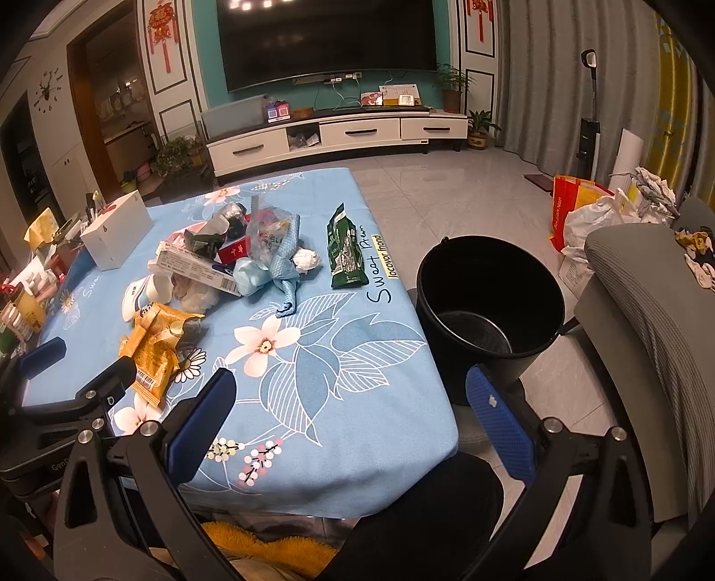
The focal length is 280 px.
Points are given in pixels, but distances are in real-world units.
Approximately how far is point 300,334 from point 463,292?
0.953 feet

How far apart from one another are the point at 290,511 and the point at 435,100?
262.5cm

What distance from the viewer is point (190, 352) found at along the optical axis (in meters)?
0.301

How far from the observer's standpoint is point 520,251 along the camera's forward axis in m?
0.378

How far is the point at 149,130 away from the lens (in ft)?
8.129

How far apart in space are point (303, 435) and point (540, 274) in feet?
1.299

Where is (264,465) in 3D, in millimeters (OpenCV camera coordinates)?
(-83, 163, 208)

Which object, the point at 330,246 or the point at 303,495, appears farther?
the point at 330,246

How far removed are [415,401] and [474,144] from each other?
2545 millimetres

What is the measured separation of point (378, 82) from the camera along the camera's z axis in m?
1.743

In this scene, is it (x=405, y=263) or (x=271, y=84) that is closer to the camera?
(x=405, y=263)

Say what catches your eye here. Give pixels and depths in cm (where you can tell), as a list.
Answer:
- black bucket (489,300): 44.0 cm
- green packet (346,250): 38.1 cm
- yellow snack wrapper (154,344): 25.5 cm
- grey chair (648,313)

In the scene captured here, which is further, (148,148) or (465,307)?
(148,148)

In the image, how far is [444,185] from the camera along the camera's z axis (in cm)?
153.9

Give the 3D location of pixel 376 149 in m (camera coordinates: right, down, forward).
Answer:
(0.174, -1.086, 1.935)

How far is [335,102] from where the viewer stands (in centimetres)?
181.3

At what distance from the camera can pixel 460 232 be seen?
1.165 meters

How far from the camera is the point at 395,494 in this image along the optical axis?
203 millimetres
